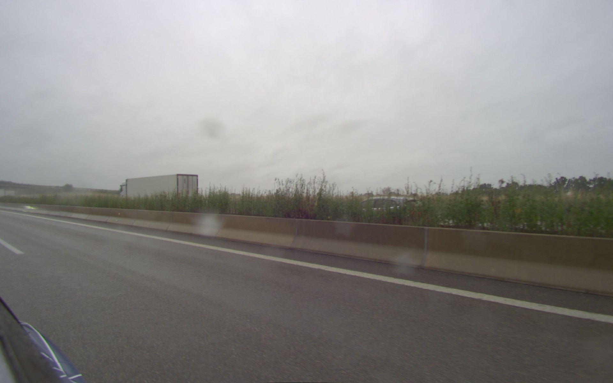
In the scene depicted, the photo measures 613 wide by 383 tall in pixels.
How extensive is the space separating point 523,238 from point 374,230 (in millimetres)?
2723

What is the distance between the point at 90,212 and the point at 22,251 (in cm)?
1237

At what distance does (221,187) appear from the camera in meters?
12.4

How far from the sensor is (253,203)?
37.3ft

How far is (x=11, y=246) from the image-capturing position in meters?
9.74

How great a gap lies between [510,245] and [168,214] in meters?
12.2

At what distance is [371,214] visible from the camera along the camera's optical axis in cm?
813

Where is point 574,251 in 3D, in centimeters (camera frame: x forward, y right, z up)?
(493, 422, -92)

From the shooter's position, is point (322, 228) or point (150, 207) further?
point (150, 207)

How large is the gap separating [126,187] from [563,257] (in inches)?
1921

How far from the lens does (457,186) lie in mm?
6976

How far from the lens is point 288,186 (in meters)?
10.0

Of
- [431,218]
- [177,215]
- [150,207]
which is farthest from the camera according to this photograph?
[150,207]

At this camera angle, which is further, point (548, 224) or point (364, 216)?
point (364, 216)

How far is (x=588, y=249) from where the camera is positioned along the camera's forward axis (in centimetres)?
483

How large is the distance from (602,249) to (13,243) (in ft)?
48.8

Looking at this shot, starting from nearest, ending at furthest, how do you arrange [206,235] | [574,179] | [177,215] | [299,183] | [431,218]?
1. [574,179]
2. [431,218]
3. [299,183]
4. [206,235]
5. [177,215]

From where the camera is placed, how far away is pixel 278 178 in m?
10.3

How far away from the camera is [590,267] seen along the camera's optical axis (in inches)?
187

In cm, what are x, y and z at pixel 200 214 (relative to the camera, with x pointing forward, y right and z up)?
(1315, -420, -97)

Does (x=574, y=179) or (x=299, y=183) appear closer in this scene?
(x=574, y=179)

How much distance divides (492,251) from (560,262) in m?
0.93

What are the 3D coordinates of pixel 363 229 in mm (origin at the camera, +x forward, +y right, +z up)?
(7319, 1425, -883)
